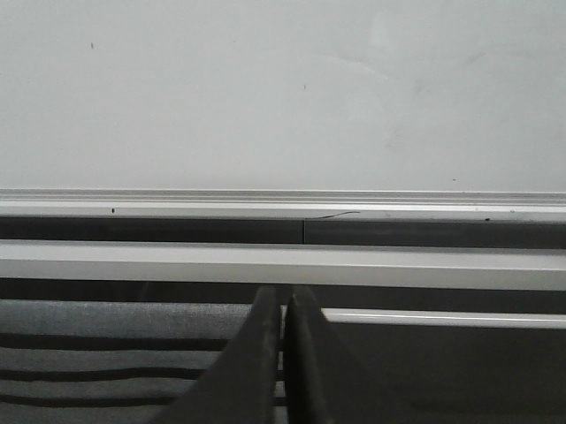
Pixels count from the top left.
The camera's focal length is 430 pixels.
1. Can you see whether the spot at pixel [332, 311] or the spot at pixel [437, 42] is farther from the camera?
the spot at pixel [332, 311]
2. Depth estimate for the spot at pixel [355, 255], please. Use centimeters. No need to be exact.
28 centimeters
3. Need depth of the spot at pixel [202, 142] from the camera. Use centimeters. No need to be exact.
24 centimeters
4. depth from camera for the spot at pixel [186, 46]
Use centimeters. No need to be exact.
22 centimeters
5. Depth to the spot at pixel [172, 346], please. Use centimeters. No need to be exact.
34 centimeters
